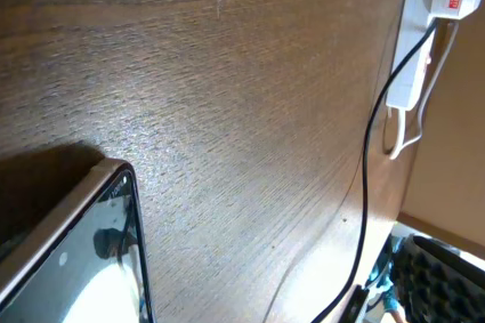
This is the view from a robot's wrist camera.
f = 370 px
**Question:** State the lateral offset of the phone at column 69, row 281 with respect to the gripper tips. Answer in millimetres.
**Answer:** 40 mm left

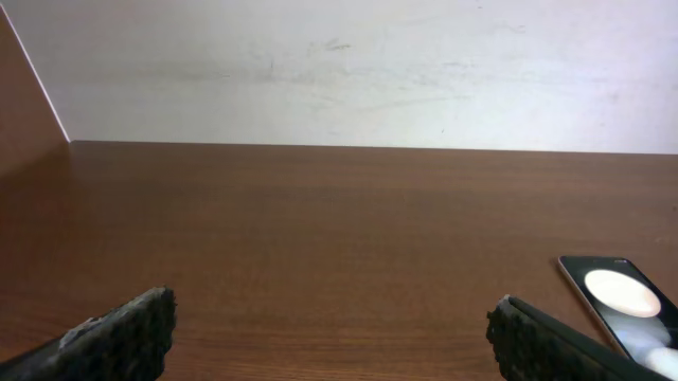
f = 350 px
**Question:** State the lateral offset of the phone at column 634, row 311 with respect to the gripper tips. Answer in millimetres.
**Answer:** 254 mm right

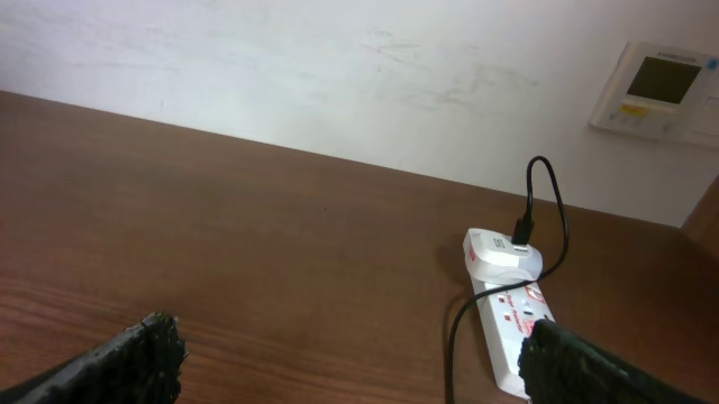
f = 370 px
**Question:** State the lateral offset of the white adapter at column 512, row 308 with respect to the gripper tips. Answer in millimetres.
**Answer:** 142 mm right

